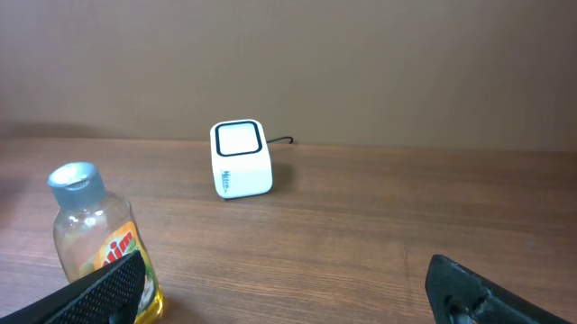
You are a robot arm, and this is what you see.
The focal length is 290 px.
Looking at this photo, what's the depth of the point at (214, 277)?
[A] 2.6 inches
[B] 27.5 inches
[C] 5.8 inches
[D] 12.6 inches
[D]
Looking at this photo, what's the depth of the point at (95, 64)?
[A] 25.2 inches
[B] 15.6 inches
[A]
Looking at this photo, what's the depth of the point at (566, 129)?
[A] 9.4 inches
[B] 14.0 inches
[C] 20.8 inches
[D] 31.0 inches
[C]
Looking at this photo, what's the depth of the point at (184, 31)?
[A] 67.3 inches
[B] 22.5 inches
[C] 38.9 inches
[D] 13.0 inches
[B]
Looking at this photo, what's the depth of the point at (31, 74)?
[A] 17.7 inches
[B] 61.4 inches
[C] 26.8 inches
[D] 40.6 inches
[C]
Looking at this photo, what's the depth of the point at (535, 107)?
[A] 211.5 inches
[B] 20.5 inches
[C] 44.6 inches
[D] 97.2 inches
[B]
